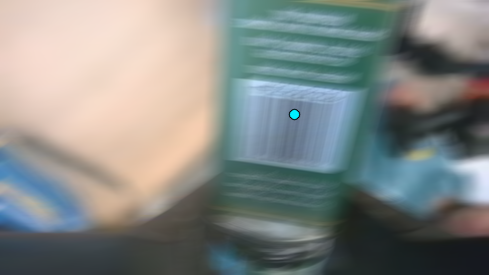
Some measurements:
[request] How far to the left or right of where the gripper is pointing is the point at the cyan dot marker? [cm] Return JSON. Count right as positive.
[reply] {"right_cm": 0.3}
